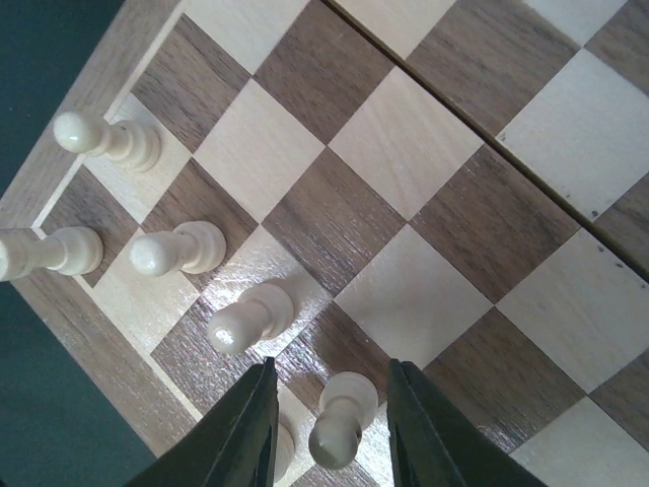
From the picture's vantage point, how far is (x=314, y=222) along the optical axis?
0.112 m

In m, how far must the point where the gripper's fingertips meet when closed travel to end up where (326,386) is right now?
0.021

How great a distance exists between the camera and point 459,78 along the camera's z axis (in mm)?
99

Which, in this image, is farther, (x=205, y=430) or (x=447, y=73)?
(x=447, y=73)

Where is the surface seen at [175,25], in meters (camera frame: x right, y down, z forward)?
(-0.044, -0.066, 0.119)

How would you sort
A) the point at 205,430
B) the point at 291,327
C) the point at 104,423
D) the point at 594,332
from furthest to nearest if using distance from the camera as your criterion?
the point at 104,423
the point at 291,327
the point at 594,332
the point at 205,430

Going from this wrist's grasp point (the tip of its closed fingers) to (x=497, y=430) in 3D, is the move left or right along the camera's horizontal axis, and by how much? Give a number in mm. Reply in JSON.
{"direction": "right", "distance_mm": 44}

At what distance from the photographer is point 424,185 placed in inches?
4.07

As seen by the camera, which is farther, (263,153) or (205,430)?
(263,153)

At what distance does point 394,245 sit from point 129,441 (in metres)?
0.142

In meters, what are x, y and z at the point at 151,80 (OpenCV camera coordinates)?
(-0.053, -0.051, 0.123)

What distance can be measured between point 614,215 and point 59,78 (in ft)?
0.658

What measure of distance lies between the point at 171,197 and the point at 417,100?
0.256ft

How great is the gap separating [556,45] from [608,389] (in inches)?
3.29

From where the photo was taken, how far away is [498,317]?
101mm

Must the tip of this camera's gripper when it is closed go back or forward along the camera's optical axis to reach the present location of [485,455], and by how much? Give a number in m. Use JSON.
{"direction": "back", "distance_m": 0.042}

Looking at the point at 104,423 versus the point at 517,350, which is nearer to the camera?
the point at 517,350

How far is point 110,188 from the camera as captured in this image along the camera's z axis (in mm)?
130

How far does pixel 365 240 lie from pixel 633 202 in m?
0.064

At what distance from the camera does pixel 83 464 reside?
17.2 cm

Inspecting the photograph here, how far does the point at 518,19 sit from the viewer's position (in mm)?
95

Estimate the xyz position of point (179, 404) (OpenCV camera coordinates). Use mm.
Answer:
(-46, 53, 130)

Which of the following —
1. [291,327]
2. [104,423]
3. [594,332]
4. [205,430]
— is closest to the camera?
[205,430]

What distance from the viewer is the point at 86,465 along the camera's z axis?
0.171 m

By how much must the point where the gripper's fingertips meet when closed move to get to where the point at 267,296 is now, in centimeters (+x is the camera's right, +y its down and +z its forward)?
(-1.7, -1.9, 1.5)

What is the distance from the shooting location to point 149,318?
0.427 feet

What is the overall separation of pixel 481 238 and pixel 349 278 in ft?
0.118
